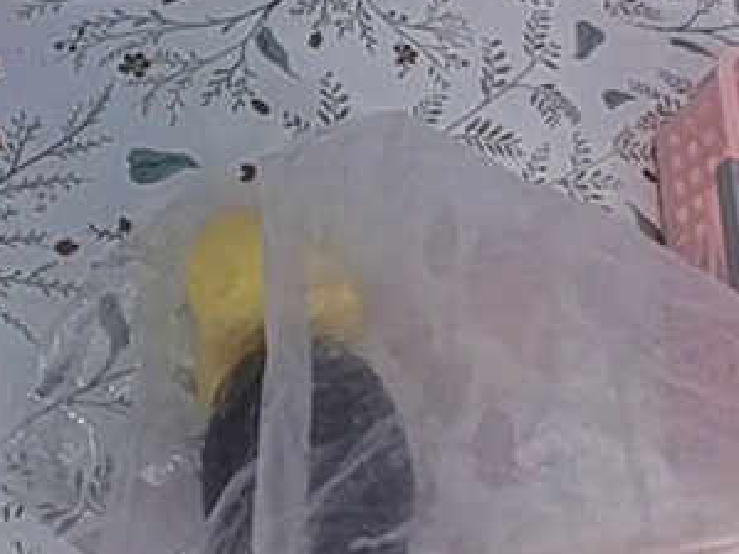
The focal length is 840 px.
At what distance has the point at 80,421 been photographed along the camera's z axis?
32.9 cm

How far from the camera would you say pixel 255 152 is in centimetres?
38.6

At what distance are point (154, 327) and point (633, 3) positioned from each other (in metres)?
0.347

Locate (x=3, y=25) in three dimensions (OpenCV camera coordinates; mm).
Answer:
(-176, -123, 370)

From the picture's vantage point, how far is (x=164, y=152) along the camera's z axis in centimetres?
37.4

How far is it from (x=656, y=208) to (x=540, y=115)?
8.2 centimetres

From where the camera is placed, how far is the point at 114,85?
37.6 centimetres

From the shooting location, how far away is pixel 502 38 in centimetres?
44.8

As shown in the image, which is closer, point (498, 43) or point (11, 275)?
point (11, 275)

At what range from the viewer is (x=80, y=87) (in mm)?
371

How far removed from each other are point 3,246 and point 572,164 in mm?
284

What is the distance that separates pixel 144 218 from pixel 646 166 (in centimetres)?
27.1

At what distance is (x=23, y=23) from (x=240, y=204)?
0.142 metres

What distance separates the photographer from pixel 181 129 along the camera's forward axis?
37.9 cm

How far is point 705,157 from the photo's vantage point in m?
0.399

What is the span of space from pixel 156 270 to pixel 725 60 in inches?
11.29

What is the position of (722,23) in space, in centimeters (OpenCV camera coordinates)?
(23.6, -16.2, 50.6)

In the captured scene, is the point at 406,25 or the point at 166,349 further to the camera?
the point at 406,25

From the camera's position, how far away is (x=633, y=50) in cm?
47.3

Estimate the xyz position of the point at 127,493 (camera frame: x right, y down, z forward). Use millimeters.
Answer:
(-97, 89, 324)

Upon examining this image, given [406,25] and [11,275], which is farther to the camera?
[406,25]
